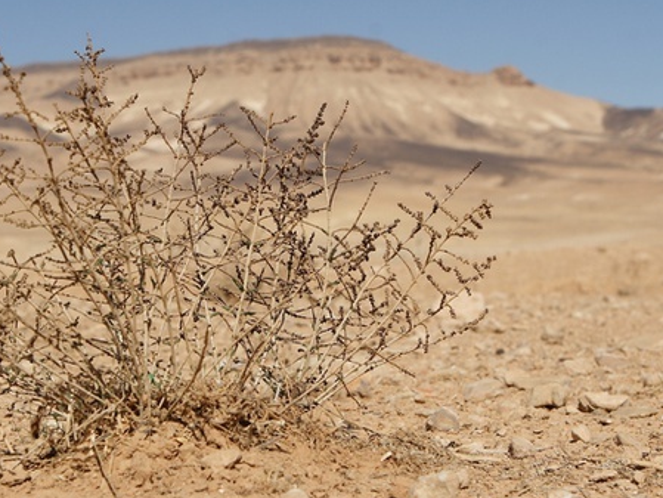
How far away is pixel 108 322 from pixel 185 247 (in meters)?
0.37

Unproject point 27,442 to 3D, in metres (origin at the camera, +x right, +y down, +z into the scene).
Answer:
(-1.06, 0.67, 3.77)

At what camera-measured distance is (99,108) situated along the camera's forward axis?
3365 millimetres

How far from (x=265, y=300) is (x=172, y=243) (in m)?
0.65

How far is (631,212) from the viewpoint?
143 ft

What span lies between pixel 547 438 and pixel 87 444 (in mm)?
2008

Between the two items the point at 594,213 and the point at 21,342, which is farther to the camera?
the point at 594,213

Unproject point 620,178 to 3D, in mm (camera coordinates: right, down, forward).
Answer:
(17544, -4300, 66522)

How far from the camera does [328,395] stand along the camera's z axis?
4.02m

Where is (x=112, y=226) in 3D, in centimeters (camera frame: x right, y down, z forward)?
(-72, -7, 358)

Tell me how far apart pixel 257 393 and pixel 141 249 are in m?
0.76

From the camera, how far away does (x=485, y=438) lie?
15.1ft

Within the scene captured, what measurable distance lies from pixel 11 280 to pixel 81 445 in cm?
59

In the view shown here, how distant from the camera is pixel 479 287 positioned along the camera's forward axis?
44.8 feet

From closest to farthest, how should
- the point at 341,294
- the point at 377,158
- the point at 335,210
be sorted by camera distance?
the point at 341,294, the point at 335,210, the point at 377,158

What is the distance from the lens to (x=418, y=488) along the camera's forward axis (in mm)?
3416

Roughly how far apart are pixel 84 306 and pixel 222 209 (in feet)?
22.4

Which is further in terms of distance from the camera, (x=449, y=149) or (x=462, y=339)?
(x=449, y=149)

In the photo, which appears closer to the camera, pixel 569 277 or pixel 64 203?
pixel 64 203

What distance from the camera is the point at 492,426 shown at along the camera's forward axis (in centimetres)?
484

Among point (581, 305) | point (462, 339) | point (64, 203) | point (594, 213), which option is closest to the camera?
point (64, 203)

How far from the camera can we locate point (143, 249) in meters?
3.59

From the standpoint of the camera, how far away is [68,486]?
11.3ft
